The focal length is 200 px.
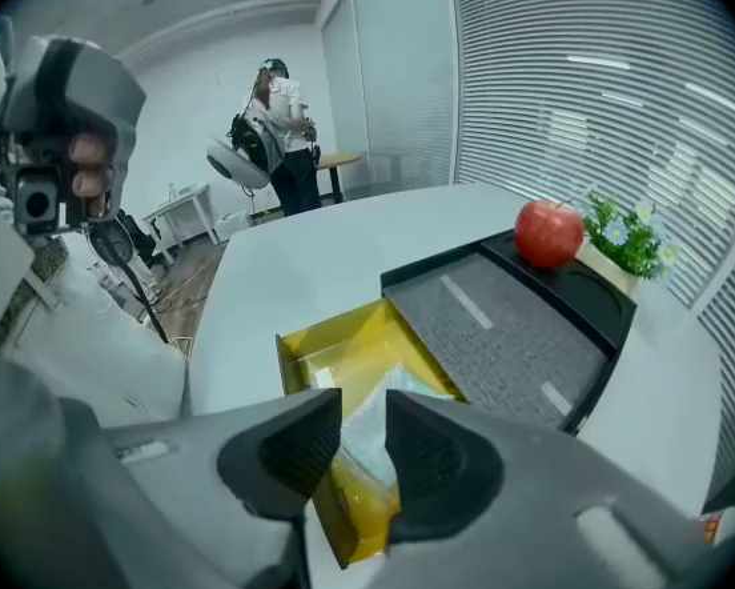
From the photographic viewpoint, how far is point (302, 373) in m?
0.206

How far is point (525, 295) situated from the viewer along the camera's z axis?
0.182m

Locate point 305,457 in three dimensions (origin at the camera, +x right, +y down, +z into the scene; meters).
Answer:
(-0.027, 0.072, 0.073)

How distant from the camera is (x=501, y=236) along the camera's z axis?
0.803ft

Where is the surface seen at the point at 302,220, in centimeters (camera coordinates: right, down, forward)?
(-17.9, -20.5, 52.2)

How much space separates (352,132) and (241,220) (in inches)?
64.94

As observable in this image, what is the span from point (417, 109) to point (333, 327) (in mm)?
1419

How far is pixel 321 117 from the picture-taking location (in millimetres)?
2113

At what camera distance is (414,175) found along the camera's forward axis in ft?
4.133

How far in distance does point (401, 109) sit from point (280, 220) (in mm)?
1262

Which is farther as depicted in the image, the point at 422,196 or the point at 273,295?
the point at 422,196

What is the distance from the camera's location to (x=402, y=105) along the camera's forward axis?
3.403ft

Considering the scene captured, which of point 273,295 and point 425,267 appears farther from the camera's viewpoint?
point 273,295

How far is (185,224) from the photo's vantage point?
6.781 feet

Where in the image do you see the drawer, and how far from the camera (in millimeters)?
[337,347], 225 millimeters

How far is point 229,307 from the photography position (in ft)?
0.977

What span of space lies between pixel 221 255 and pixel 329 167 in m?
1.535

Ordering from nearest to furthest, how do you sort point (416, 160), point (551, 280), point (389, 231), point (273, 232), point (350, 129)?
point (551, 280), point (389, 231), point (273, 232), point (416, 160), point (350, 129)

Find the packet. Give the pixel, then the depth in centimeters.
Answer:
(370,413), 17.1 centimeters
